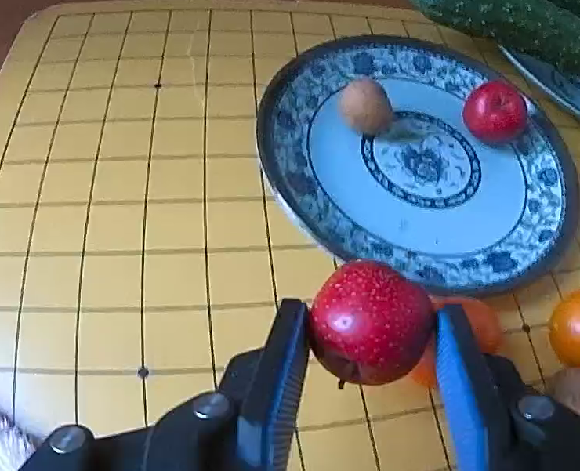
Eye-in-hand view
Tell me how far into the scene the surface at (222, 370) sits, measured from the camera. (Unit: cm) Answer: It's about 15.4 cm away.
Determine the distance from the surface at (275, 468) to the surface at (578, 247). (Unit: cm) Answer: Best guess: 18.4 cm.
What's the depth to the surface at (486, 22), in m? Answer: The surface at (486, 22) sits about 0.222 m away.
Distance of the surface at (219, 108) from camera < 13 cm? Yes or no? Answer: No
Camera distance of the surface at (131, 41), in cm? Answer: About 23.3 cm from the camera.
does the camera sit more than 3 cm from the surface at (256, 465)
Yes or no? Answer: Yes
